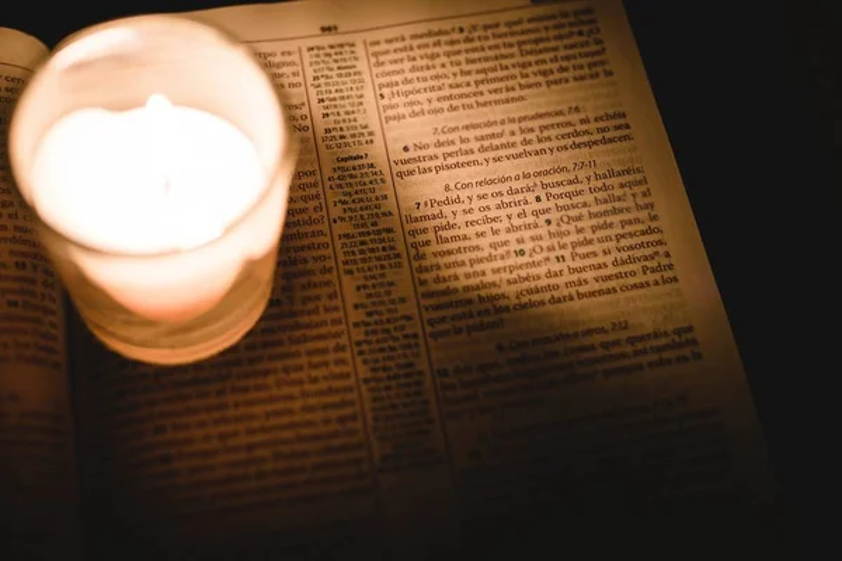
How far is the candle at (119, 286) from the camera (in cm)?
29.4
